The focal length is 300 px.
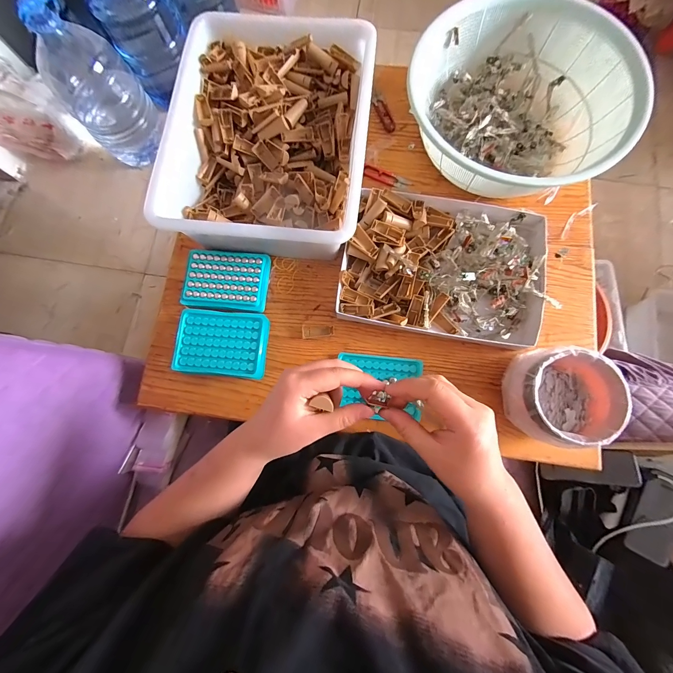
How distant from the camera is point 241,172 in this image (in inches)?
18.82

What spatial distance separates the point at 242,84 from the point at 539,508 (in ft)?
2.742

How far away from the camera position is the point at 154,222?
1.330 ft

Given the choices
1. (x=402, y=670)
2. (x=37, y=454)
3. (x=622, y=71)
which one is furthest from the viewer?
(x=622, y=71)

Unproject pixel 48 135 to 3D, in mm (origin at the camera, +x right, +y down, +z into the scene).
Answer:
(-1067, -744, 1105)

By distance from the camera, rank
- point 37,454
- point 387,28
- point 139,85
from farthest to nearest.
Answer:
point 387,28 > point 139,85 > point 37,454

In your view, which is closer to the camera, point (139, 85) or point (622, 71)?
point (622, 71)

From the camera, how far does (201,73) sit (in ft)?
1.542

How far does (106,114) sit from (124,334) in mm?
800

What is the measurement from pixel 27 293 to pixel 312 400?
134.4 cm

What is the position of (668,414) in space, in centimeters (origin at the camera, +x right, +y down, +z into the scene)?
(58.4, 13.7, 52.6)

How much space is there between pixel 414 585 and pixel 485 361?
33.1cm

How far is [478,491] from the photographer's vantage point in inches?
9.64

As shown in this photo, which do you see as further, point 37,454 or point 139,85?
point 139,85

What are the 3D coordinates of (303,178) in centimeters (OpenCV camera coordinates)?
(-5.0, -23.6, 44.5)

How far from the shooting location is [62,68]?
868 mm

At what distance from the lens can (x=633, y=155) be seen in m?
1.145

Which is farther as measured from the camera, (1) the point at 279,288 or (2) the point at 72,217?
(2) the point at 72,217

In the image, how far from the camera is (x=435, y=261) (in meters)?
0.461

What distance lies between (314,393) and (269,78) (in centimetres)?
51.4

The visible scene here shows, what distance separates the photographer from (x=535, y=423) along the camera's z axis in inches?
15.04

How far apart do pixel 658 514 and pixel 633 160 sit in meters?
1.306

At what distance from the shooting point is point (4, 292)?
1.051 meters
